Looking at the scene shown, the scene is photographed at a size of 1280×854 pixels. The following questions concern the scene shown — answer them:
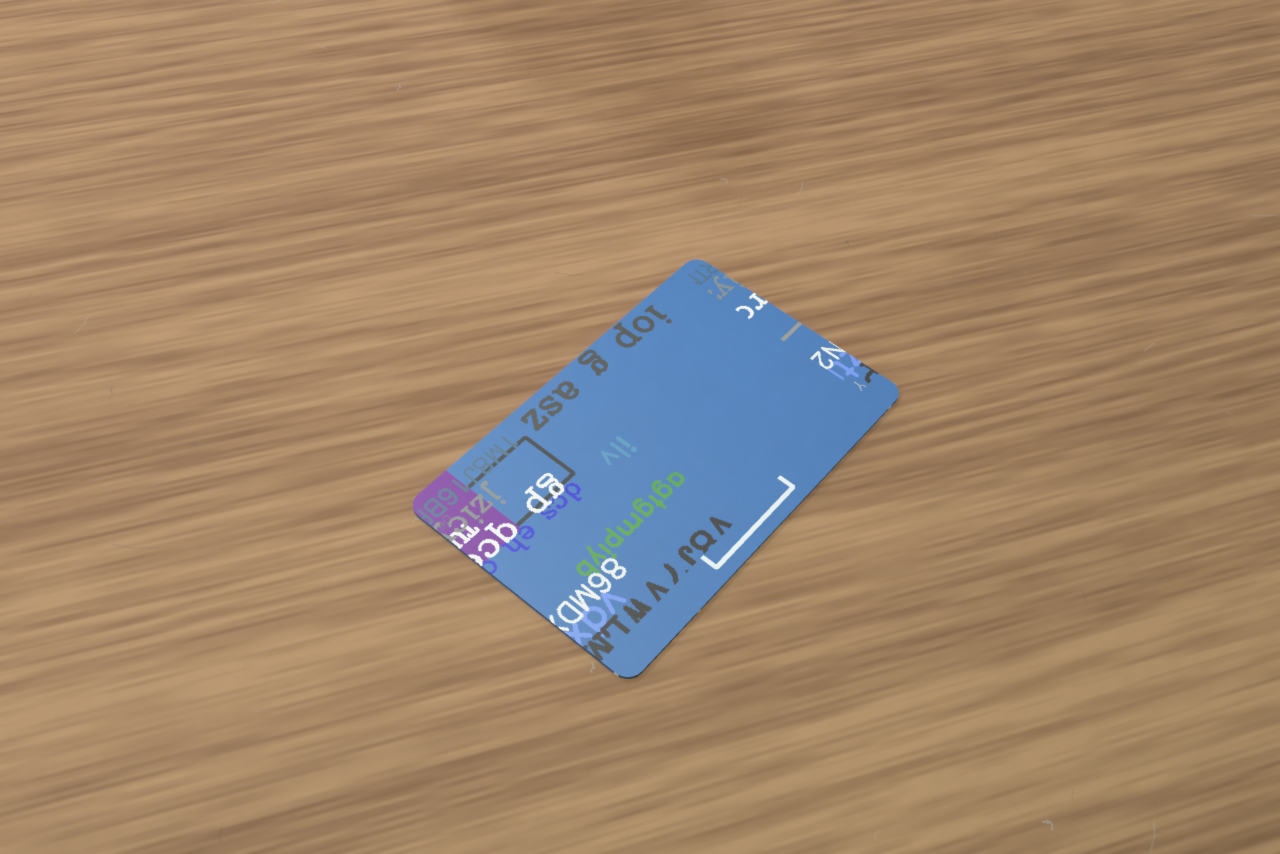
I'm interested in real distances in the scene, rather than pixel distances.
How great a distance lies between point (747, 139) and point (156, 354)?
13.9 cm

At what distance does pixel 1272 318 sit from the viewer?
297 millimetres

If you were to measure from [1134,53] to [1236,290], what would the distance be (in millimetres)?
79

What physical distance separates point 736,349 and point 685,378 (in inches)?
0.52

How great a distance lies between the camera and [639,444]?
26.6 cm

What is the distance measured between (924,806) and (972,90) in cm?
18.3

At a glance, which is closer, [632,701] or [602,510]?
[632,701]

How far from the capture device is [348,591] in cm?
24.4

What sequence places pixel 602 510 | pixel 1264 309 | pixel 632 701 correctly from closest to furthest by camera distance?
pixel 632 701 < pixel 602 510 < pixel 1264 309

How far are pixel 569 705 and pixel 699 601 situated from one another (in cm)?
3.0

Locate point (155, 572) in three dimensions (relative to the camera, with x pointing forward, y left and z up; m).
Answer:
(0.244, 0.085, -0.026)

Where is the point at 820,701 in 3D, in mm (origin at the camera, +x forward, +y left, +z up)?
(237, -31, -47)

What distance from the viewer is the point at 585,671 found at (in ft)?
0.780

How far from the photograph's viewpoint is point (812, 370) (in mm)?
279

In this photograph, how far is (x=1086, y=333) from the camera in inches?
11.47

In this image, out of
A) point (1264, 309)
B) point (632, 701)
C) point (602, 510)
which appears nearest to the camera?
point (632, 701)

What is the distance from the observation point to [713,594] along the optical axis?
0.247m

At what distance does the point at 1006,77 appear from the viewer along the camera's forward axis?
1.113 feet

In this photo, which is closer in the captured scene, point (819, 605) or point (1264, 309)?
point (819, 605)

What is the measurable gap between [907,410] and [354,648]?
117mm

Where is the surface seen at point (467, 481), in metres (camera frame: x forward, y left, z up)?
(0.258, 0.032, -0.010)

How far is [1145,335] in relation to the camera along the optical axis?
0.292 meters
